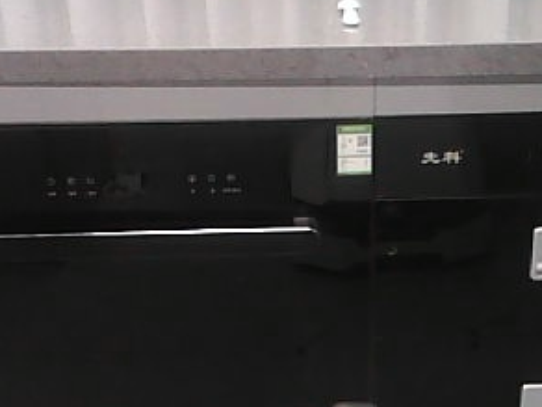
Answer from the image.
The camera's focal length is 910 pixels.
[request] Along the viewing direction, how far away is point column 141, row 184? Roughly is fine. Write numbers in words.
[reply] one hundred sixteen centimetres
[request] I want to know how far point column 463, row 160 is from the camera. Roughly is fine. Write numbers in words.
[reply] one hundred fifteen centimetres
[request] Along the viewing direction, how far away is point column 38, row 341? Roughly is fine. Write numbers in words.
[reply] one hundred twenty-two centimetres
